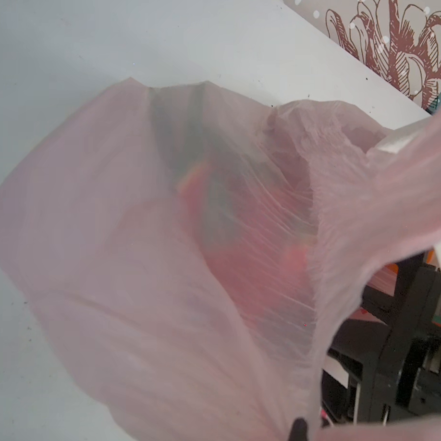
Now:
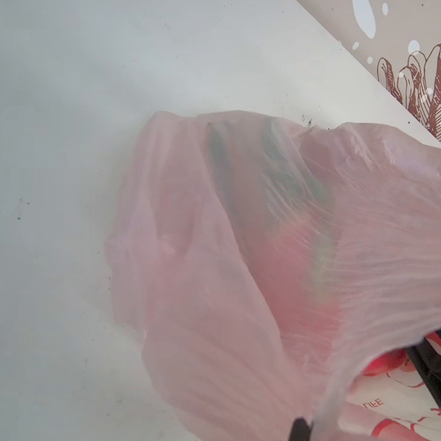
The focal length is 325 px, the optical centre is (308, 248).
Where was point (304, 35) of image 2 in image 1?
[237, 0]
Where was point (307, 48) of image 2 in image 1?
[241, 15]
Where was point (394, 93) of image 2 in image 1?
[348, 48]
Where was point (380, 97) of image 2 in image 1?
[332, 55]
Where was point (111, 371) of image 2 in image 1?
[46, 423]
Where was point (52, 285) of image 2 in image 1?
out of view
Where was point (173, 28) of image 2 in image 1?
[76, 24]
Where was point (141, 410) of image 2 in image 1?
out of view
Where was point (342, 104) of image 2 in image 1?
[287, 73]
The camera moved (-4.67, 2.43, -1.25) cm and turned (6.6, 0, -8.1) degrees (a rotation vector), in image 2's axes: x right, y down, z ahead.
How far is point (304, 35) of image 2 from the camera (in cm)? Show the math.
In image 1: (237, 0)
Lens distortion: small, but non-square pixels can throw off triangulation
Depth ≈ 46.0 cm
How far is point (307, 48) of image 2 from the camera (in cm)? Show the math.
In image 1: (241, 15)
Lens distortion: small, but non-square pixels can throw off triangulation
Depth ≈ 44.9 cm
